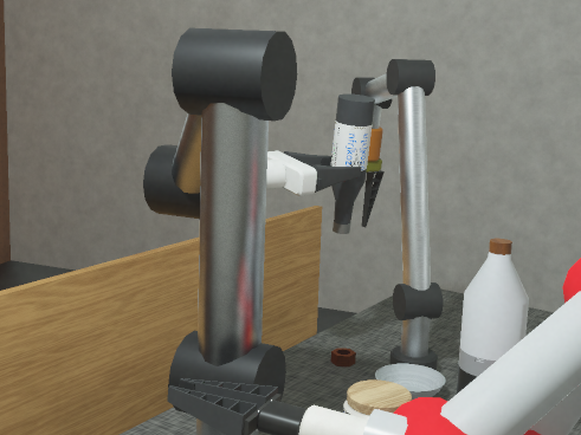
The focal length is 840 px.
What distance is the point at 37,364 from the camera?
1445 millimetres

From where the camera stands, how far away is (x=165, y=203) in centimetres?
120.7

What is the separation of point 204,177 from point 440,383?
24.36 inches

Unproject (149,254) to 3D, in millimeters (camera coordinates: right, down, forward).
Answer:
(-273, 72, 1638)

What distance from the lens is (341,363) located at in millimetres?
1499

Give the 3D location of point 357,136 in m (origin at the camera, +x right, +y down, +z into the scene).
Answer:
(0.108, -0.130, 1.344)

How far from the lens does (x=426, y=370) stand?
1425 mm

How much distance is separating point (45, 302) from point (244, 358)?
0.561 m

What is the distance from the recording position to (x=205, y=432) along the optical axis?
1.040m

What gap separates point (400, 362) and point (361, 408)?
0.445m

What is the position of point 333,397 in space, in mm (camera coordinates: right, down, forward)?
(69, 293, 1372)

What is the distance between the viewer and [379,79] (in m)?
1.586

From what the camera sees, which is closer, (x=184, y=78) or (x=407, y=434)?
(x=407, y=434)

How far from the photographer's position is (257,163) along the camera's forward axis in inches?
38.33

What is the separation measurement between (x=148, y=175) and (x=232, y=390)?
0.390 m

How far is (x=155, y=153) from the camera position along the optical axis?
1.216 meters

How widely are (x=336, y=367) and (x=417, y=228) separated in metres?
0.287

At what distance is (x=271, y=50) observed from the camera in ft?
3.044

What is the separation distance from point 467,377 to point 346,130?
1.423 ft
